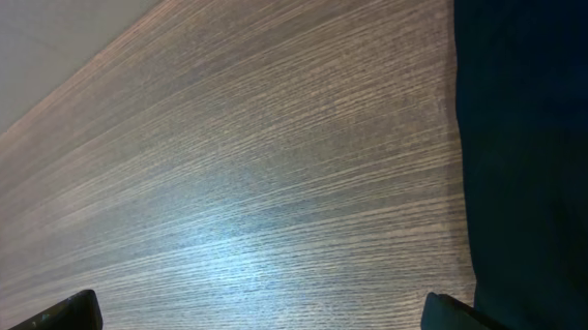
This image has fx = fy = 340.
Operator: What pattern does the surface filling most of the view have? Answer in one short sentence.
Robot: It has a streaky brown wood-grain pattern.
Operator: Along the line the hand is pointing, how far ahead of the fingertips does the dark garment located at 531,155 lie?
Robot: Around 67 millimetres forward.
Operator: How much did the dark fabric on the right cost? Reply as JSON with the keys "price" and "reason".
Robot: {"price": null, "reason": "The photo can't show what the fabric cost."}
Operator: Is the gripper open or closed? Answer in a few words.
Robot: It's open.
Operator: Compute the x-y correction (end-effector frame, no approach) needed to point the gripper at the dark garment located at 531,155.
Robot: Needs 114 millimetres to the right and 23 millimetres up to point at the dark garment located at 531,155.
